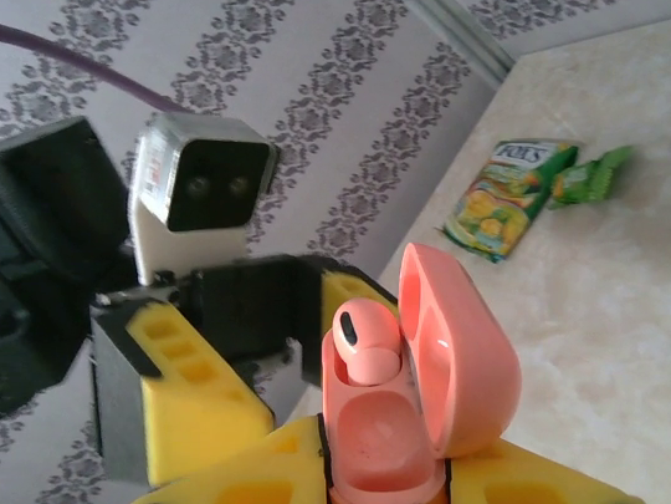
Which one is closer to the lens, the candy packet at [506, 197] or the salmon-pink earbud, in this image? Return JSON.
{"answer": "salmon-pink earbud"}
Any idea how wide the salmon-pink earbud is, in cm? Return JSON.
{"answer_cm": 1.4}
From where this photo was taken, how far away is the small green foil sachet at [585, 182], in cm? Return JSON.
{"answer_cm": 44.5}
